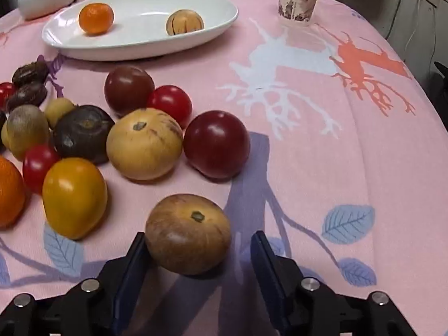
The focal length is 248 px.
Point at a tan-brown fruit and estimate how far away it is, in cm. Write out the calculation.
Location: (188, 231)
Edges: (144, 234), (231, 234)
Span in pixels = 231 - 144 = 87 px
Actual span ≈ 3.8 cm
Depth = focal length * actual span / span in pixels = 248 * 3.8 / 87 = 10.8 cm
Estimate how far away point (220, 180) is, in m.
0.153
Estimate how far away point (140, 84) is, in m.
0.163
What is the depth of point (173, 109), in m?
0.160
